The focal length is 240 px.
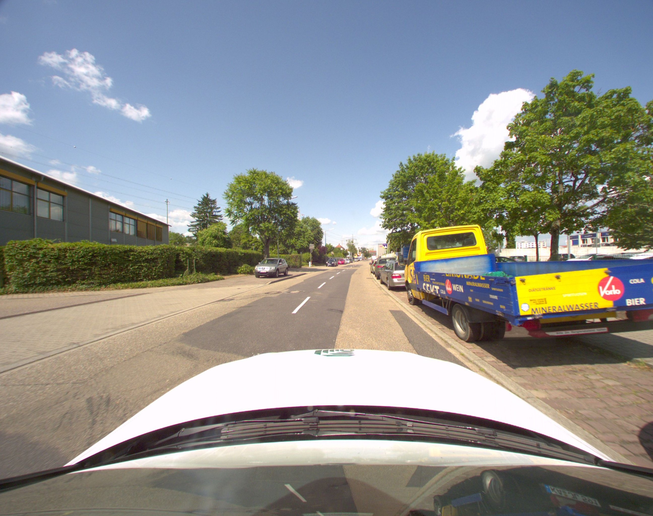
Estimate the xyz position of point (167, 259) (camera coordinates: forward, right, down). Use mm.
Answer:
(14861, -9976, 162)

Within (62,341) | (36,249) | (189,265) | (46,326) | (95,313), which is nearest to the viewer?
(62,341)

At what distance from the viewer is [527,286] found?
2.96 metres

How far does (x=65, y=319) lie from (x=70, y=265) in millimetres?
7927

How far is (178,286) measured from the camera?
1398cm

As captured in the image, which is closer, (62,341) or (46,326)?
(62,341)

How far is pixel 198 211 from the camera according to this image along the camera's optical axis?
64.8 meters

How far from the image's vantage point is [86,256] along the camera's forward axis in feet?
40.3

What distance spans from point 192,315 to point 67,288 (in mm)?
10038

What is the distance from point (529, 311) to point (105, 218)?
3202 centimetres

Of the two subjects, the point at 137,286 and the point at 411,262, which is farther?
the point at 137,286

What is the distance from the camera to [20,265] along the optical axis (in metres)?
11.4

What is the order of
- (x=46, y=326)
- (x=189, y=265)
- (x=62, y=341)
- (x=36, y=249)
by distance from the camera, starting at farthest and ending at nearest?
1. (x=189, y=265)
2. (x=36, y=249)
3. (x=46, y=326)
4. (x=62, y=341)

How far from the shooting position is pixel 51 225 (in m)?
17.3

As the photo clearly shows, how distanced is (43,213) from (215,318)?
20.2 metres

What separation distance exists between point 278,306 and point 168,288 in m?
8.84

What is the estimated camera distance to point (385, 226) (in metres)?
28.5

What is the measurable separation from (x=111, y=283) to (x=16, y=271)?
3.45 meters

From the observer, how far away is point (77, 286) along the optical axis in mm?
12240

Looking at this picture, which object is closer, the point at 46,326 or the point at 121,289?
the point at 46,326

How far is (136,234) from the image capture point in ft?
97.1

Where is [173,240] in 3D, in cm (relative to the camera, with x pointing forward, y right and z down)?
(6673, -4294, -432)

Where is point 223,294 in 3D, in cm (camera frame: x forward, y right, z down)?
(1139, -501, 175)
